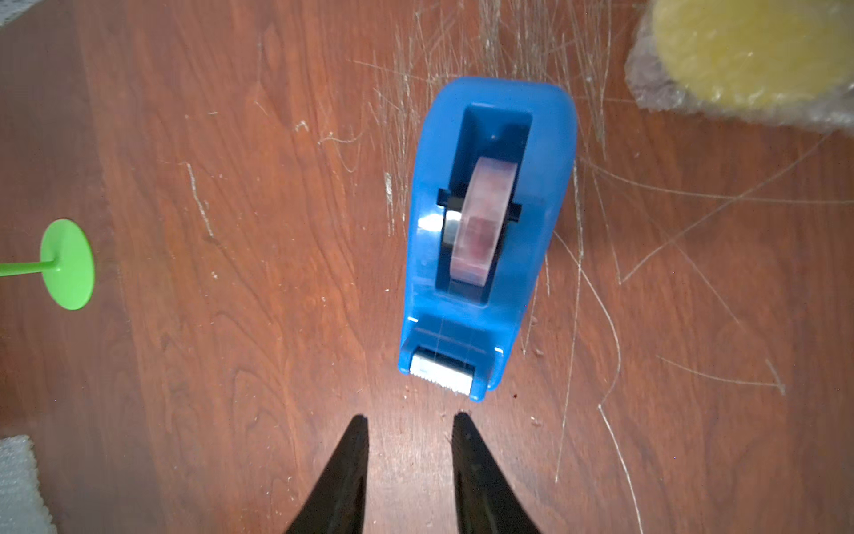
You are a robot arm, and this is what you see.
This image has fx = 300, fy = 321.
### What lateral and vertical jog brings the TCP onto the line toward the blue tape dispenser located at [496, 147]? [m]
0.030 m to the right, 0.074 m up.

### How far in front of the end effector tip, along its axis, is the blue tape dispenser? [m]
0.055 m.

